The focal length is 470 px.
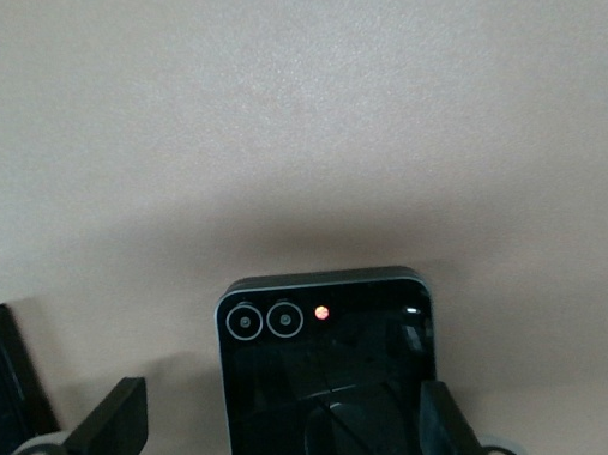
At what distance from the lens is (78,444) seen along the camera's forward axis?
0.383 ft

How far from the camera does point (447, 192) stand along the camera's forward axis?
15.7 cm

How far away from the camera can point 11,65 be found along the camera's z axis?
156 mm

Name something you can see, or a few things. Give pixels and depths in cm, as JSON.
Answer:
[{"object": "black flip phone", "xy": [329, 390], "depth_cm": 15.4}]

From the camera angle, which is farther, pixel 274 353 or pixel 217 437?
pixel 217 437

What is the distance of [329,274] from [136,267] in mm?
68

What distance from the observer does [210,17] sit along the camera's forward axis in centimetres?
15.2

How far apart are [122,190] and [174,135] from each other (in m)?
0.026

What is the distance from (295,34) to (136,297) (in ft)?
0.350

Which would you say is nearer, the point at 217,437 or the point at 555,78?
the point at 555,78

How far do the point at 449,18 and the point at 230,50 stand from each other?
73 mm

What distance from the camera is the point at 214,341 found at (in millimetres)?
168

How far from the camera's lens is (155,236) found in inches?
6.43

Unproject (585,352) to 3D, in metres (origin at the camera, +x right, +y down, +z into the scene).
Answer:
(0.101, 0.045, 0.164)

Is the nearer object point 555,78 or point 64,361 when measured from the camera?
point 555,78

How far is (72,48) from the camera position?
0.155 meters

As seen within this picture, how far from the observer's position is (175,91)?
156 mm

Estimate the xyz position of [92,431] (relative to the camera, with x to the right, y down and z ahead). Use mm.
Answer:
(-54, 52, 120)
